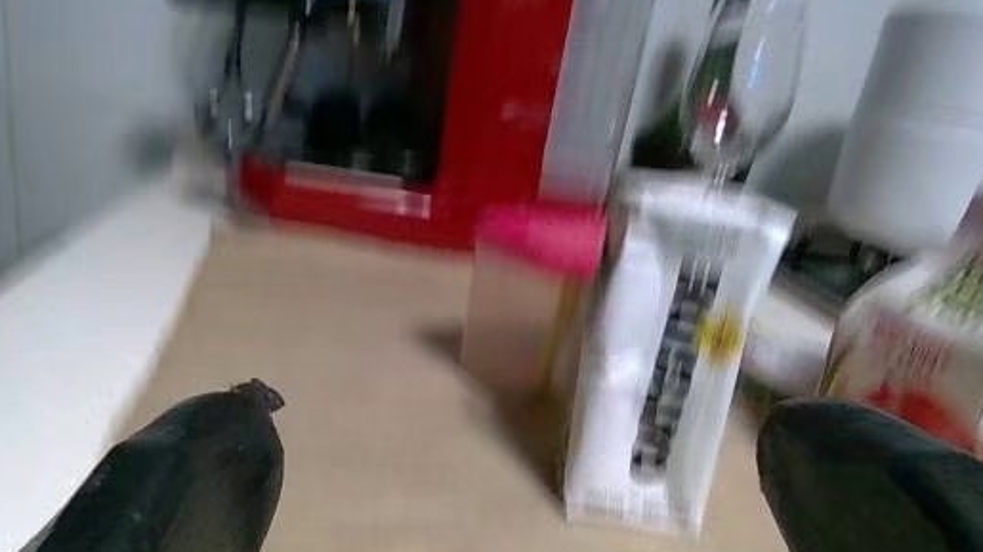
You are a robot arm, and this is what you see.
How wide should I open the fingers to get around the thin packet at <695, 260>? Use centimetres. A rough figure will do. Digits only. 4
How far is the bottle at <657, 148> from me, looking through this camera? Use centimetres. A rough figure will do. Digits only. 63
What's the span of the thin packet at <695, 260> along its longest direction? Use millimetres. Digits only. 99
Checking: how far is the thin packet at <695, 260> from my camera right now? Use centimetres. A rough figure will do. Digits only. 21
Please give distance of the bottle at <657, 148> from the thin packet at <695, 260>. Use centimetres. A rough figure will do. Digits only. 45
